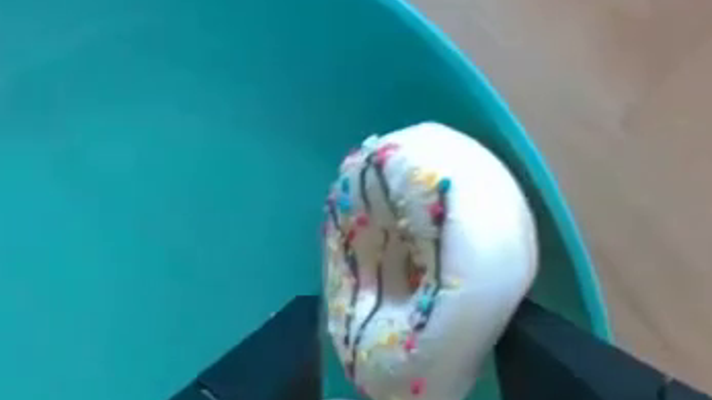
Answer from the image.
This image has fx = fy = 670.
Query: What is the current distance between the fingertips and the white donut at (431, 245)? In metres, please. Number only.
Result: 0.023
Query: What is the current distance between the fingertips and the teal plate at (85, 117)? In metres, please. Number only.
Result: 0.099
